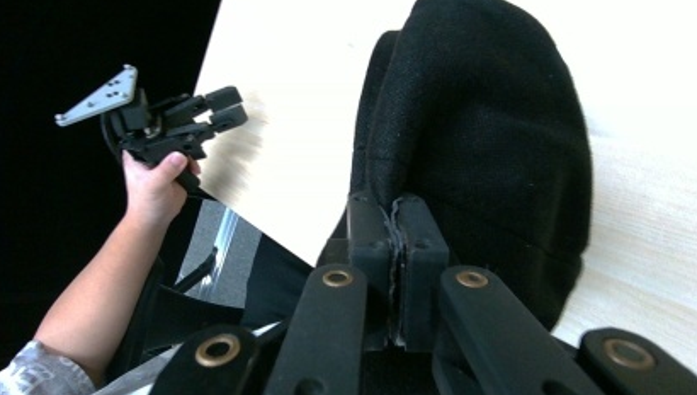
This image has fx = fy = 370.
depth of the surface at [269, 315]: 516 mm
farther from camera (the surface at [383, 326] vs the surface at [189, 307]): The surface at [189, 307]
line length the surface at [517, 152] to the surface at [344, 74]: 301 mm
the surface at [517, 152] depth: 132 mm
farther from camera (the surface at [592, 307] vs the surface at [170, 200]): The surface at [170, 200]
